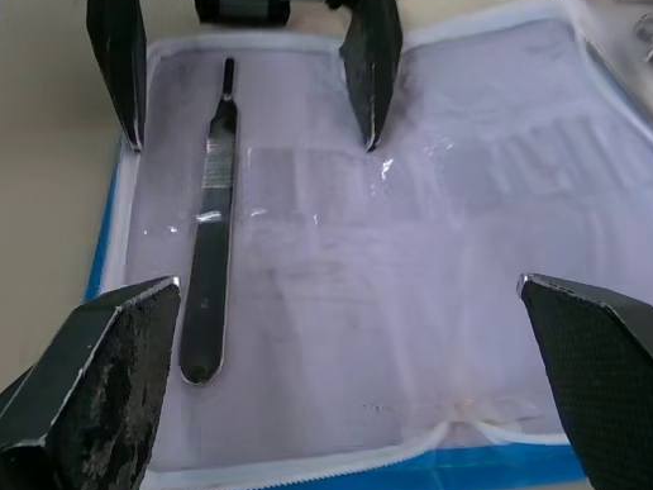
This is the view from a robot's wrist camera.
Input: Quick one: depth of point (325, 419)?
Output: 11.6 cm
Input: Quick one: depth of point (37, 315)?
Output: 13.1 cm
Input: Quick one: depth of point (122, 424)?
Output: 6.8 cm
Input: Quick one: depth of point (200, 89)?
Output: 17.9 cm
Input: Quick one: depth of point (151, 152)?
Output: 16.2 cm
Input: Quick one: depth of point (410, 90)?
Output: 19.1 cm
